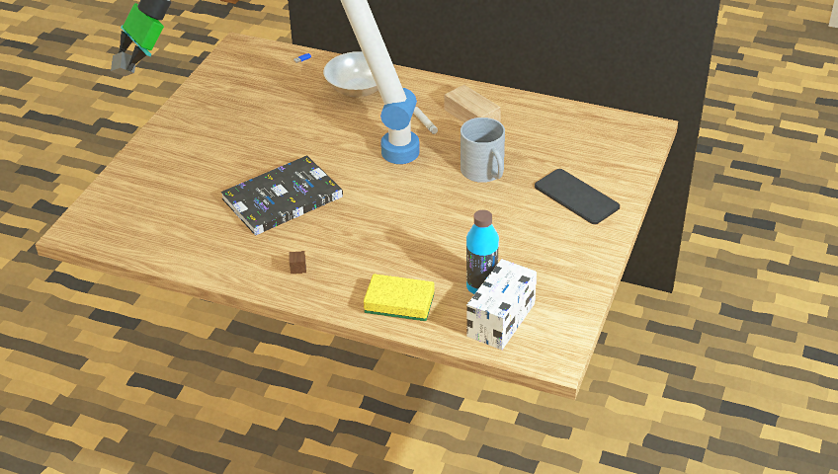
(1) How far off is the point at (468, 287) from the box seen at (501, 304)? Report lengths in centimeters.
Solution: 14 cm.
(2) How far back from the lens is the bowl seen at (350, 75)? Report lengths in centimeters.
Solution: 256 cm.
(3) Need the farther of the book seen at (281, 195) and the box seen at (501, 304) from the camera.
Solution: The book.
